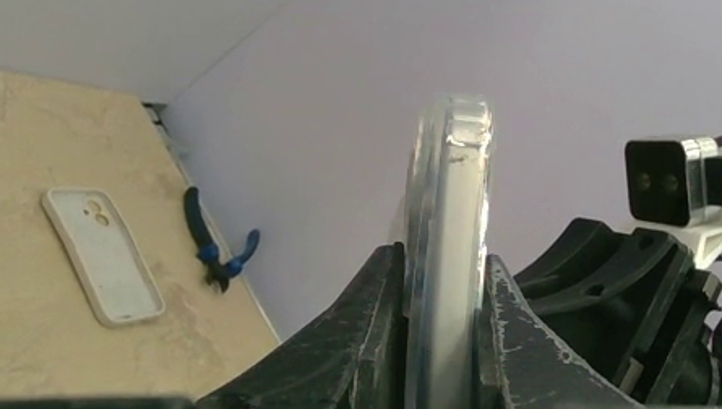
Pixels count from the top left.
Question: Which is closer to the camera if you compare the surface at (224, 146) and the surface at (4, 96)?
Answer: The surface at (4, 96)

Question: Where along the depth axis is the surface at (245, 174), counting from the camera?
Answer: 98.3 centimetres

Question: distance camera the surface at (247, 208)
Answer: 98.1 centimetres

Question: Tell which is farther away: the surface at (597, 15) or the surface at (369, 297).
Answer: The surface at (597, 15)

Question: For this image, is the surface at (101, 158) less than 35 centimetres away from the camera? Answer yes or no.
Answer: No

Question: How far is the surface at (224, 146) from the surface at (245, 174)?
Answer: 5.2 centimetres

